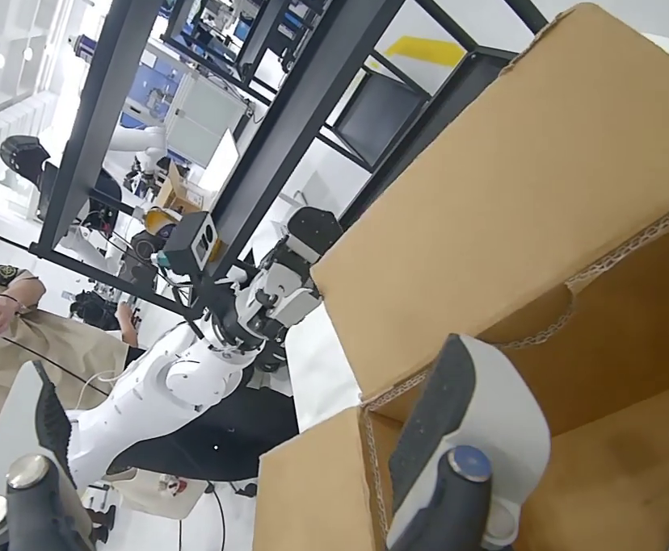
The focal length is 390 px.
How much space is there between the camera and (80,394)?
2.440 ft

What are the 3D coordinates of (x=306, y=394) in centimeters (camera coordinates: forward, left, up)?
(59.5, 4.4, -19.4)

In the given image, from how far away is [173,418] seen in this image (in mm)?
464

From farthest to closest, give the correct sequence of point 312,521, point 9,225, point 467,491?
point 9,225, point 312,521, point 467,491

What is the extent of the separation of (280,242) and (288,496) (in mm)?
236

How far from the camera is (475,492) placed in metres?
0.074

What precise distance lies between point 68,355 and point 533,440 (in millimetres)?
950

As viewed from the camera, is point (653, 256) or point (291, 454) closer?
point (653, 256)

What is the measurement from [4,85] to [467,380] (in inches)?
238.29

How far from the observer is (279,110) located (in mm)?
900

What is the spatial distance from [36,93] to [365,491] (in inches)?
246.22

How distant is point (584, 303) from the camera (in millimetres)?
207

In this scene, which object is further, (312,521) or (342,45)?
(342,45)

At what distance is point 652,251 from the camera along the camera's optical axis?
0.188 metres

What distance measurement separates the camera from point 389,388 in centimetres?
24.0

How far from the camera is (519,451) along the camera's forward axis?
8.2cm

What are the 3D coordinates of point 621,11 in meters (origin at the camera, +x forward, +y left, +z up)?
(1.257, -0.813, 0.745)

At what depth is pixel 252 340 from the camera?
404mm

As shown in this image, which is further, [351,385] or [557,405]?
[351,385]

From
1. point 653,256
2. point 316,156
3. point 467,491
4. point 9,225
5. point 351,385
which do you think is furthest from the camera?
point 9,225

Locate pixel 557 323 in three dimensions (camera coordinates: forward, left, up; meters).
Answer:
(0.217, -0.112, -0.026)

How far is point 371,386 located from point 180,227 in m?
0.242
